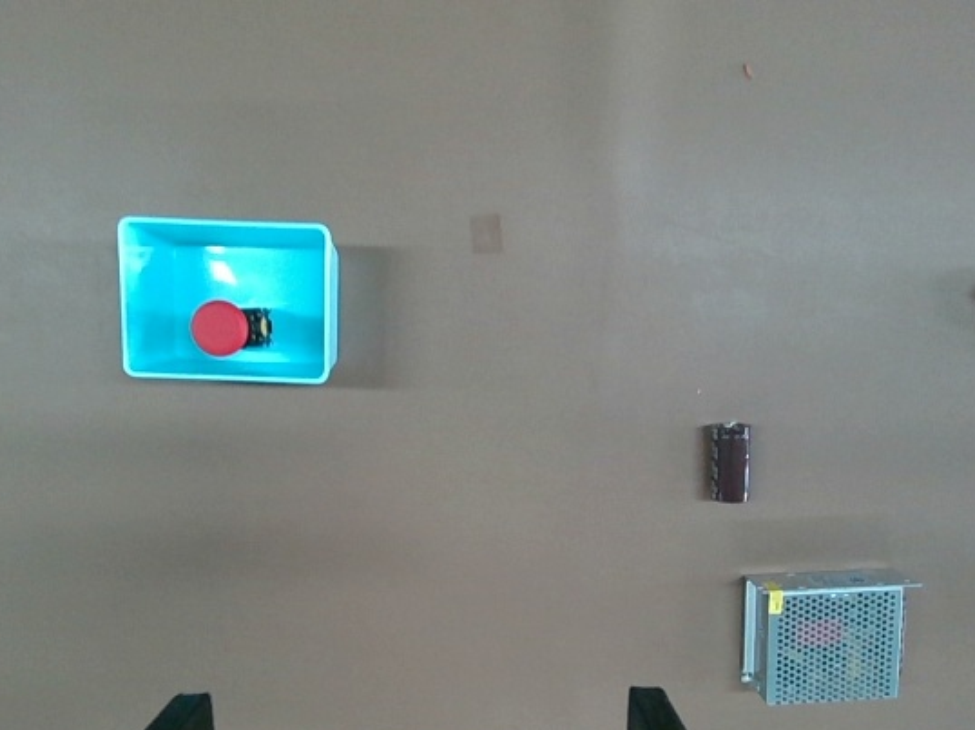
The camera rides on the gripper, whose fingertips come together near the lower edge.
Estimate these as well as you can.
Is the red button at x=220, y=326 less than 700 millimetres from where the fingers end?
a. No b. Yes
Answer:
b
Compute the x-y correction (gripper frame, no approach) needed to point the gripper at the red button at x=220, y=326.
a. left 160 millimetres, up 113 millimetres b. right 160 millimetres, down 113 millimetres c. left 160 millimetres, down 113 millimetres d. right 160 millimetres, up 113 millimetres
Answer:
a
